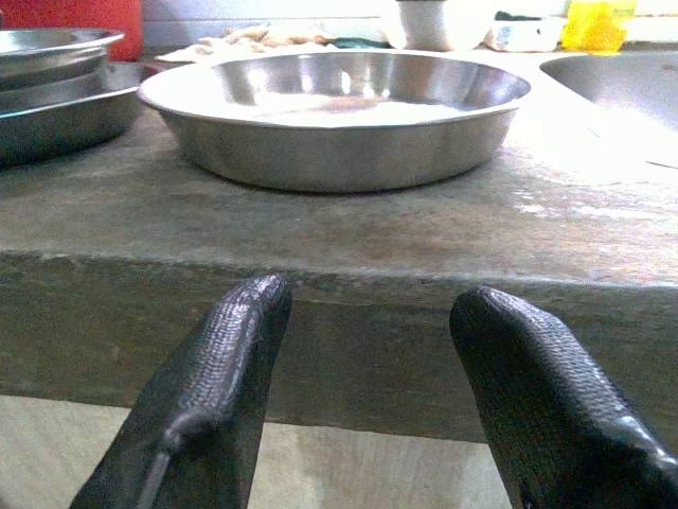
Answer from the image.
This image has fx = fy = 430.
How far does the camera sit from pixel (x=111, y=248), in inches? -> 5.5 in.
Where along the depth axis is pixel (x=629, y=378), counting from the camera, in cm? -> 13.4 cm.
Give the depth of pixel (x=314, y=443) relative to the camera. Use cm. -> 22.0 cm.
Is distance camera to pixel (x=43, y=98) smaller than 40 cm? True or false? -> True.
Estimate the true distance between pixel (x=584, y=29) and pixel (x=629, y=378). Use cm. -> 55.1 cm.
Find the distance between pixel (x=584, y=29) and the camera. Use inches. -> 21.0 in.
